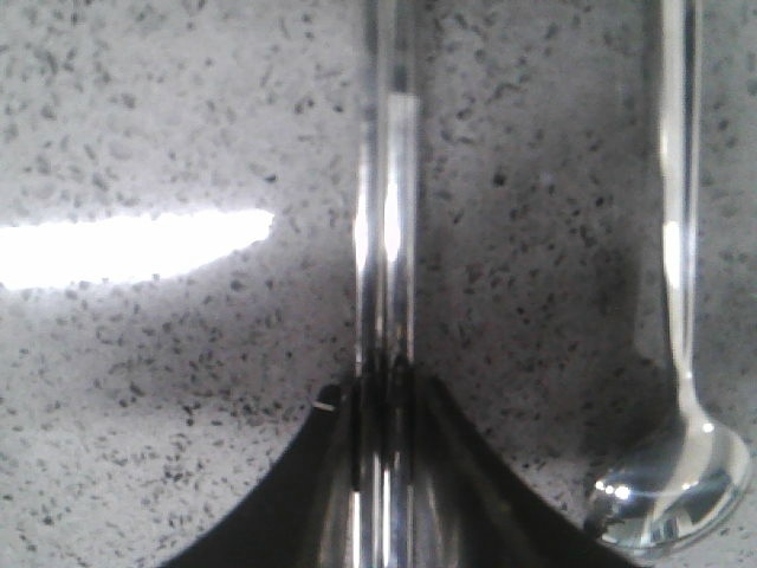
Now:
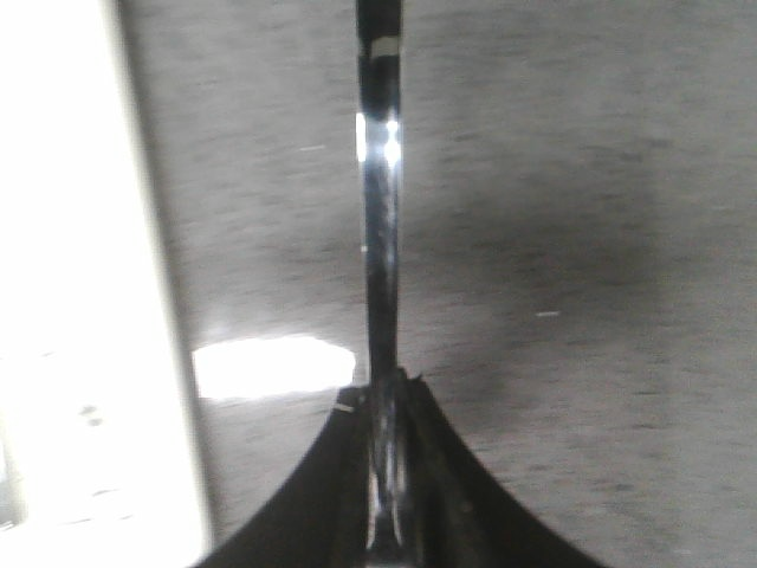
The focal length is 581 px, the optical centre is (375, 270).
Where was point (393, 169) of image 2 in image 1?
moved
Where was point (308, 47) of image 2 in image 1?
out of view
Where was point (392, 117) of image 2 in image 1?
moved
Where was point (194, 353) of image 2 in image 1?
out of view
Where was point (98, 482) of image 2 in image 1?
out of view
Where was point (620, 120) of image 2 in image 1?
out of view
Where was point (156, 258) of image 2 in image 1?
out of view
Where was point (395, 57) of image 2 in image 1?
moved
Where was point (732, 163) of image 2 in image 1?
out of view
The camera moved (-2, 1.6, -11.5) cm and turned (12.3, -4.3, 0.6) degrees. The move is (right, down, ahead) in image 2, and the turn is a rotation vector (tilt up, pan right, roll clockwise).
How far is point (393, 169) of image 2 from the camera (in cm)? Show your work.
Match in image 1: it moved, so can't triangulate
Depth by eye ≈ 8.7 cm
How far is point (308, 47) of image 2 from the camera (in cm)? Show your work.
Match in image 1: out of view, so can't triangulate
Depth by eye ≈ 22.2 cm
